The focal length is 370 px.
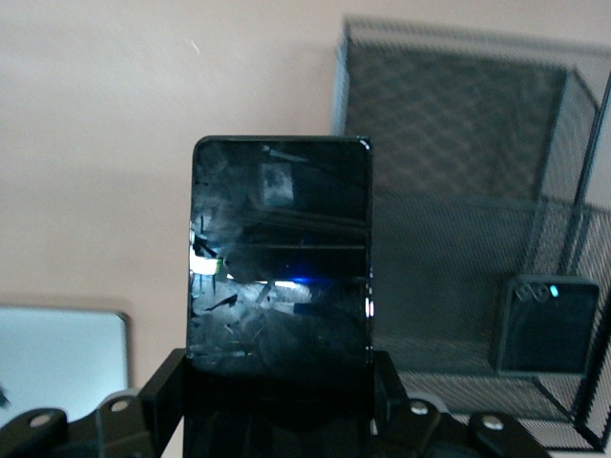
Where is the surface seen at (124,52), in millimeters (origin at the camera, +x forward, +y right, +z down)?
(368, -184, -179)

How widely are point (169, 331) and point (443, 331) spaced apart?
1.068ft

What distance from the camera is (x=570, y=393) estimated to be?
13.28 inches

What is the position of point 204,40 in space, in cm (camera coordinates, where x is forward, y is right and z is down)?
(36.8, -10.4, -19.1)

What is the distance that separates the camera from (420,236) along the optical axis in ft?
1.361

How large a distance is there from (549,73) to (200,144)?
402 millimetres

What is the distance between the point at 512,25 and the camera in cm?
37.3

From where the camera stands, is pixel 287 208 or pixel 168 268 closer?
pixel 287 208

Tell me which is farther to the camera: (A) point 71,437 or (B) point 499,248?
(B) point 499,248

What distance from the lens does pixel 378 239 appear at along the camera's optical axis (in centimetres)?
41.3

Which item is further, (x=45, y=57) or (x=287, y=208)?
(x=45, y=57)

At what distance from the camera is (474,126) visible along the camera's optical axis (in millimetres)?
392

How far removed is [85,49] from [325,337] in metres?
0.391

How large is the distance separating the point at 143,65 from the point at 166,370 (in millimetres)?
342

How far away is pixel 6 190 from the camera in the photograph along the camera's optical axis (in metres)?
0.393

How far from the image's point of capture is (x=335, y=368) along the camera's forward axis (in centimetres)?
14.0

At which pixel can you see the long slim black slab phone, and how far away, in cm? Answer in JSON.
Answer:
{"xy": [280, 254], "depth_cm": 14.3}

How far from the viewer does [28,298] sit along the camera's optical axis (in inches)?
16.49
